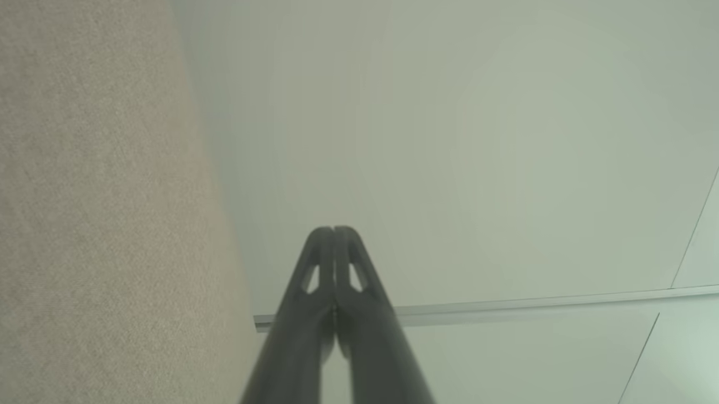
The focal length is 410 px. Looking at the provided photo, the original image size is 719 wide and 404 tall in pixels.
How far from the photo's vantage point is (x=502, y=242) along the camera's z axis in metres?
0.92

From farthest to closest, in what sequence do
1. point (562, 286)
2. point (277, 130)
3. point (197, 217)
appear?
point (562, 286), point (277, 130), point (197, 217)

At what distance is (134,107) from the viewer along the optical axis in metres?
0.27

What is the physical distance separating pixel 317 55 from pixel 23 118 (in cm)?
58.3

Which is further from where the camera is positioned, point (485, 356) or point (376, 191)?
point (485, 356)

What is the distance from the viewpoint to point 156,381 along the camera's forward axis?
0.848 ft

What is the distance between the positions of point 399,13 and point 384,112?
0.17 m

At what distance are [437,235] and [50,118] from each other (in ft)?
2.59

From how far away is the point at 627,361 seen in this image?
1074 mm

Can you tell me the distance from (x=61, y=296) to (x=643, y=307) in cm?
117.5

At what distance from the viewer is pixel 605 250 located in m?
0.90

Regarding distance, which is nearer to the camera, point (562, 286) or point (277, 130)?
point (277, 130)

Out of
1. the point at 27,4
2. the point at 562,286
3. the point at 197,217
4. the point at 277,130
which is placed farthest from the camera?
the point at 562,286

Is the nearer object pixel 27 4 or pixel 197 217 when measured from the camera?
pixel 27 4

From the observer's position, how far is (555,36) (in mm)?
718

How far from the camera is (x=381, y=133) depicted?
0.78 meters

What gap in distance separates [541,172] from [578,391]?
74.9 cm

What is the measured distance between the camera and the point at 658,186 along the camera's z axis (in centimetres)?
81.0

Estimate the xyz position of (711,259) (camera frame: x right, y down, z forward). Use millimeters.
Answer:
(779, 127, 910)

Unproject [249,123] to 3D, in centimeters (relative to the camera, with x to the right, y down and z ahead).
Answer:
(-20.3, -14.5, 74.7)

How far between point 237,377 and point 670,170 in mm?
846

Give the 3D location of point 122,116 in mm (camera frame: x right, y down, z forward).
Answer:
(-149, -54, 249)

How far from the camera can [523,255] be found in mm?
945
